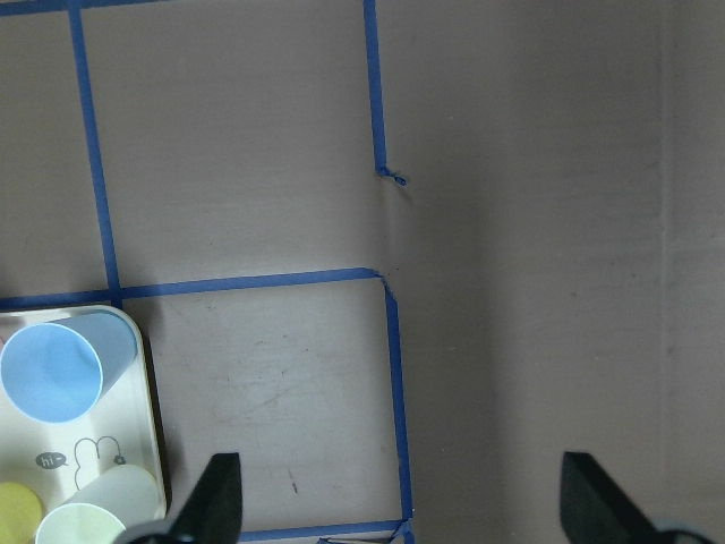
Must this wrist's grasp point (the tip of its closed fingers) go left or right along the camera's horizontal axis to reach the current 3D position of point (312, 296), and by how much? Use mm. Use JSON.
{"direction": "left", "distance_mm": 59}

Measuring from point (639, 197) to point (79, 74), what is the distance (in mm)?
481

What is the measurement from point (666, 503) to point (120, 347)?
0.508 m

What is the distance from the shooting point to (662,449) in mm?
481

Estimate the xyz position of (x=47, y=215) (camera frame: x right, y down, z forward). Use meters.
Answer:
(-0.273, -0.050, 0.450)

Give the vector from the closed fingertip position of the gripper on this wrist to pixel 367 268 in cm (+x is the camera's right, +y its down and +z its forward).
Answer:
(-1.1, -6.3, 29.6)

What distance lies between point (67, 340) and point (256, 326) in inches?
6.36

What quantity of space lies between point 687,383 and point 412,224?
11.28 inches

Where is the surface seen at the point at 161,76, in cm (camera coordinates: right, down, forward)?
(-16.8, -16.3, 43.3)

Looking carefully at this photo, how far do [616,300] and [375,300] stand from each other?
212 millimetres

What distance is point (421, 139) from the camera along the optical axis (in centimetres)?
44.1

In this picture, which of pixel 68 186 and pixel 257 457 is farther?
pixel 257 457

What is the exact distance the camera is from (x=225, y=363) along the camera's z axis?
469 mm

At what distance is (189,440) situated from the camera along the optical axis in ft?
1.573

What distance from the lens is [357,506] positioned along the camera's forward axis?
48.7 centimetres

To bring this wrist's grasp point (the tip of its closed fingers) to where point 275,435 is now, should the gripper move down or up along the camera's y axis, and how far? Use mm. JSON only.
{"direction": "down", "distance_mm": 89}

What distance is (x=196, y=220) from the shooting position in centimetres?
45.0

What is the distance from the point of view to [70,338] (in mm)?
456

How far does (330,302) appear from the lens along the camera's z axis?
46.0 cm

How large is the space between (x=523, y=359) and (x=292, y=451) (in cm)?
22.5

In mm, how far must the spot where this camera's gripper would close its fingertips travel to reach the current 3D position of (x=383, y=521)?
372

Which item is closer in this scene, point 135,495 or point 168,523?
point 135,495

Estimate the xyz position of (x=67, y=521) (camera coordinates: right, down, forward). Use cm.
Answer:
(-25.2, 21.0, 44.2)

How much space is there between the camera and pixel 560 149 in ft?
1.451
